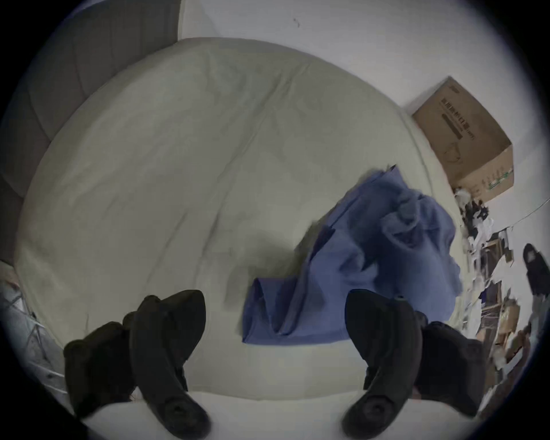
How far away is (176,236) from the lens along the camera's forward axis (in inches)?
5.07

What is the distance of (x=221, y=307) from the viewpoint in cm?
12.5

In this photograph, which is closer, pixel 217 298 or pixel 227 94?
pixel 217 298

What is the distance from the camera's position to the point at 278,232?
15.3 centimetres

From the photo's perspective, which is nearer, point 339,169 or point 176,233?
point 176,233

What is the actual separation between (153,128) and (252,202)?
180mm

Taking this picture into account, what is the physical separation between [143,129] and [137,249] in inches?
6.56

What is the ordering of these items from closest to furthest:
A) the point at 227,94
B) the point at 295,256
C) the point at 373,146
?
the point at 295,256 < the point at 227,94 < the point at 373,146

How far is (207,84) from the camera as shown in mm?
215

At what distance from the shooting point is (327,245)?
148 millimetres

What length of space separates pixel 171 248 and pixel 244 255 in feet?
0.219

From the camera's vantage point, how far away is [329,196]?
0.611ft

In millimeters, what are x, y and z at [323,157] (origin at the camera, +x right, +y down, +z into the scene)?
(66, -87, 208)

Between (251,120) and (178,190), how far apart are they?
0.457 feet

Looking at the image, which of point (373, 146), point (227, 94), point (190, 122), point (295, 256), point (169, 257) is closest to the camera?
point (169, 257)

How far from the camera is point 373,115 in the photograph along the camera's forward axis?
0.355 meters

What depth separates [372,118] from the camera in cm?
33.9

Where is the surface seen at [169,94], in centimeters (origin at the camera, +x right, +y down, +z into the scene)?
(-18.5, -22.2, 18.6)

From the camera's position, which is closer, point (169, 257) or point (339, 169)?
point (169, 257)

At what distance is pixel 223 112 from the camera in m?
0.194

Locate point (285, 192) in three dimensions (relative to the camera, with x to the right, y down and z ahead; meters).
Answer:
(0.011, -0.030, 0.171)

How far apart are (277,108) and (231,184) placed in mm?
170
